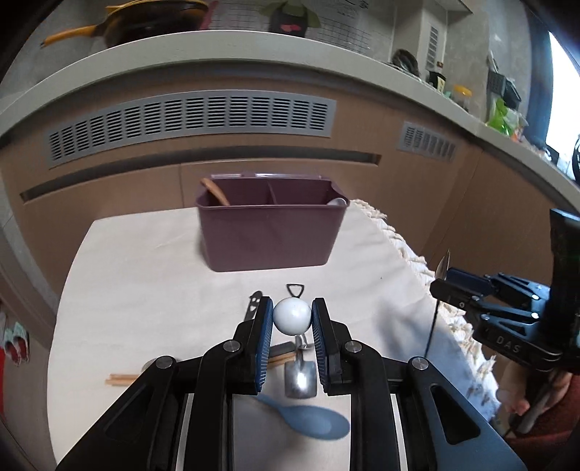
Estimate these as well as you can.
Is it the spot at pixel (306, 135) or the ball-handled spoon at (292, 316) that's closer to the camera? The ball-handled spoon at (292, 316), by the look of it.
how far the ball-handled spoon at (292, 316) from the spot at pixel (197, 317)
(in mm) approx 171 millimeters
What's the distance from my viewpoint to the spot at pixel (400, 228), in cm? The spot at pixel (400, 228) sits about 67.6 centimeters away.
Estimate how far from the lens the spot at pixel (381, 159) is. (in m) 0.477 meters, roughly.
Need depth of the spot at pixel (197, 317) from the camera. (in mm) Approximately 235 millimeters.
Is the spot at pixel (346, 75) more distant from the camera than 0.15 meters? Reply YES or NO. YES
